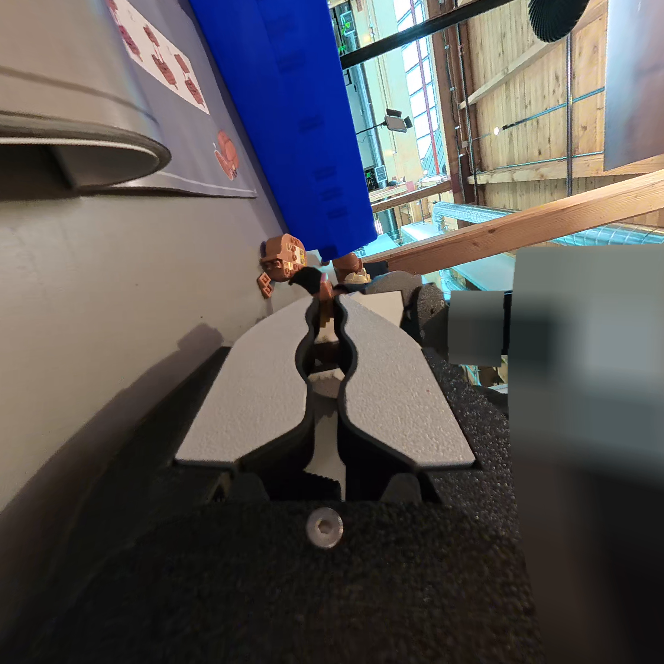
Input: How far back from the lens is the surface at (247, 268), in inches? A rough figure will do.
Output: around 8 inches
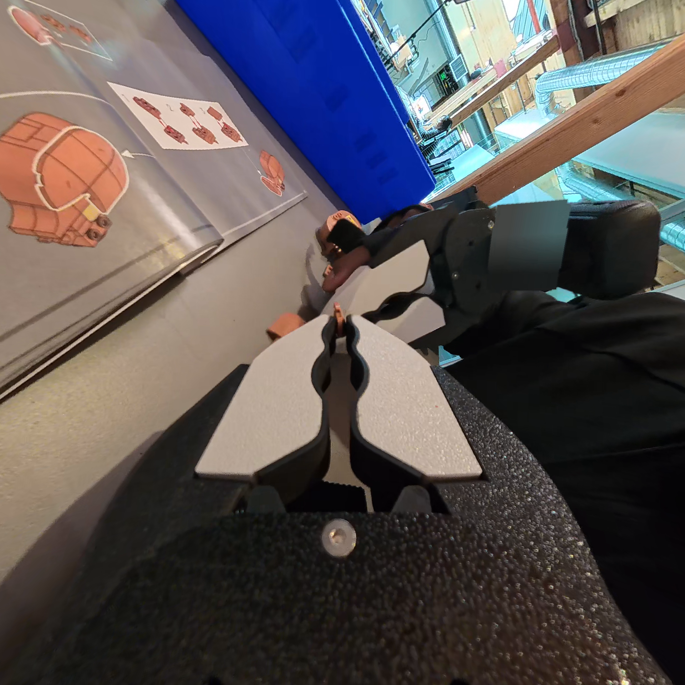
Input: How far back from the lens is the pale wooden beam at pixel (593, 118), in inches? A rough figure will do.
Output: around 52 inches
